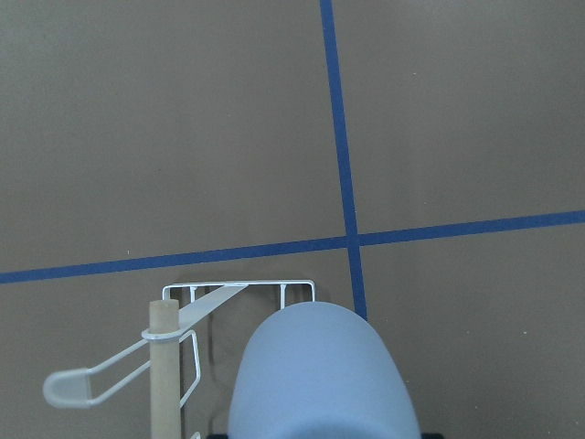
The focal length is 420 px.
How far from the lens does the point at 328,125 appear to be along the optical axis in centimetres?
36.4

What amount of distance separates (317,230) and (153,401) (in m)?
0.201

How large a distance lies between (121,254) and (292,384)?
30.0 centimetres

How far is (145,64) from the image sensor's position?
1.257 feet

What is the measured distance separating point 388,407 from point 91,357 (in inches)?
13.41

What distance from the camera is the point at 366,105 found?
0.361 meters

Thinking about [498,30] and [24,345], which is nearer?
[498,30]

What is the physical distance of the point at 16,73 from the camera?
397mm

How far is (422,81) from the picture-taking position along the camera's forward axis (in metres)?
0.355

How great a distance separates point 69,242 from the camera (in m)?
0.390

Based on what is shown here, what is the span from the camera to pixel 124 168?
15.12 inches

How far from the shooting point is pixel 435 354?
0.352 metres

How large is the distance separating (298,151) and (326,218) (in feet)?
0.206

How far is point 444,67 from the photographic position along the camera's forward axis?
353mm

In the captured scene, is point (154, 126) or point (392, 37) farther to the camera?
point (154, 126)

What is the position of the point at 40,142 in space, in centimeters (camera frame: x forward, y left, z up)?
(39.4, 23.4, 7.4)

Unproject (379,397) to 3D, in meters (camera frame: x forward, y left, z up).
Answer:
(0.129, -0.027, -0.054)

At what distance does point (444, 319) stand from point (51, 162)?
1.237 ft

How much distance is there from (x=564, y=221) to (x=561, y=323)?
82 mm

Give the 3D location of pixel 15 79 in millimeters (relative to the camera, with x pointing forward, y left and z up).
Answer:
(397, 260, 134)
